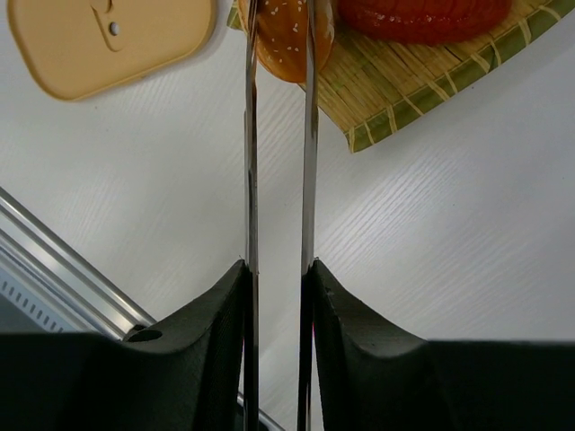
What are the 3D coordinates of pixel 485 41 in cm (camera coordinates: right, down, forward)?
(11.7, -10.4, 20.4)

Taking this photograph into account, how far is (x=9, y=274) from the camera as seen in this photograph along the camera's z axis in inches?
16.49

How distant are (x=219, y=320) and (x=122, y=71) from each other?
27.7cm

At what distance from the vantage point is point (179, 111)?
294 mm

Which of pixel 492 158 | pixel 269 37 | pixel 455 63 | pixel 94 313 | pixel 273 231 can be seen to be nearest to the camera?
pixel 269 37

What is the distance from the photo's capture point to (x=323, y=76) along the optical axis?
23.6 centimetres

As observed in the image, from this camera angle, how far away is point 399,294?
0.299 metres

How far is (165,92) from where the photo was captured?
291 millimetres

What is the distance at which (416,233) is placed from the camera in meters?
0.278

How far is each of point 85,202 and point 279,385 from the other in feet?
0.906

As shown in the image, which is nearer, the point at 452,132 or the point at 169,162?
the point at 452,132

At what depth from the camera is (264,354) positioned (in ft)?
1.185

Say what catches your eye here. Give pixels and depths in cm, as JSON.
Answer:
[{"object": "orange slice", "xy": [285, 40], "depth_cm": 19.0}, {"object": "oblong lid", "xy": [108, 40], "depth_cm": 28.4}, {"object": "tray", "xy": [395, 99], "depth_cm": 22.7}]

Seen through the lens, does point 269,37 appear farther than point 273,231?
No

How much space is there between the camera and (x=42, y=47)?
29.9cm

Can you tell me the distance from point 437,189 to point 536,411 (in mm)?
253

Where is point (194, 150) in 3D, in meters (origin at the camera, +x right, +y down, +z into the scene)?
(-0.080, -0.059, 0.303)

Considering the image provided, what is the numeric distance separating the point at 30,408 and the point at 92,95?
0.341 m
